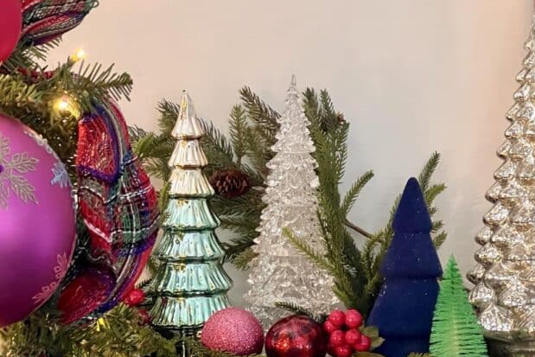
The depth of the pink ornament at (232, 332) is 4.4 ft.
Measured in 3D, the distance from the mint green glass tree at (188, 239) to the pink ornament at (232, 332) is 0.4 ft.
The mint green glass tree at (188, 239) lies at roughly 4.5 ft from the camera.
The camera is separated from pixel (101, 219) by 3.3 ft.
Between pixel (525, 115) and pixel (427, 292), the distance is 0.7 ft.
The range from the camera to pixel (244, 155) is 4.8 ft.
A string stretched from pixel (101, 219) to pixel (244, 155) would measure 1.6 ft.
